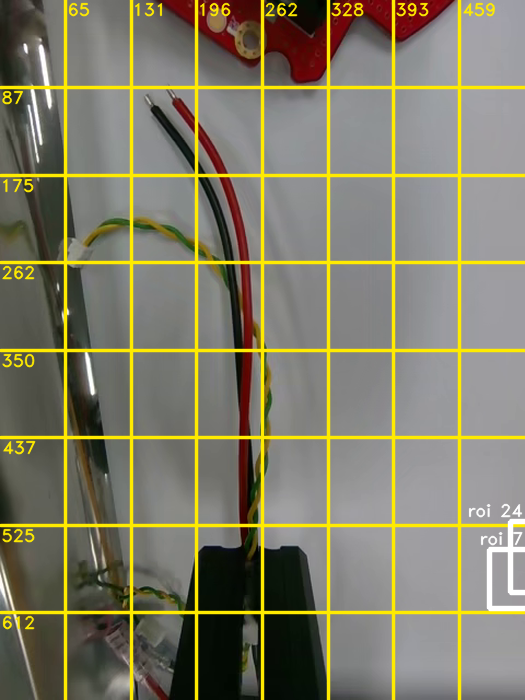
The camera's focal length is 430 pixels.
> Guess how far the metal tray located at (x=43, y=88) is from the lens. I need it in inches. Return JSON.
{"estimate_in": 3.5}
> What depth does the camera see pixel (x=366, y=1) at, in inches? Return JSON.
{"estimate_in": 3.1}
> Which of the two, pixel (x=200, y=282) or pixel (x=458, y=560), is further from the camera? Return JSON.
{"estimate": "pixel (x=458, y=560)"}
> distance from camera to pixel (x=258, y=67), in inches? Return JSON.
{"estimate_in": 3.4}
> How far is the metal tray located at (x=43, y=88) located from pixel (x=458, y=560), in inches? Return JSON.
{"estimate_in": 6.2}
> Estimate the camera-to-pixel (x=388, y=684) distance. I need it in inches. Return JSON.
{"estimate_in": 5.5}
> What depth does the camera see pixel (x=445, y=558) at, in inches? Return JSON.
{"estimate_in": 4.8}
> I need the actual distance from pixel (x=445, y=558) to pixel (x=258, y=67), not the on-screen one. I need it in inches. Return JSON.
{"estimate_in": 5.3}
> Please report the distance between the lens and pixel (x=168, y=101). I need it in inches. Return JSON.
{"estimate_in": 3.5}
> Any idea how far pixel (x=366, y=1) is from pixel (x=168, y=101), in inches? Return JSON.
{"estimate_in": 1.7}
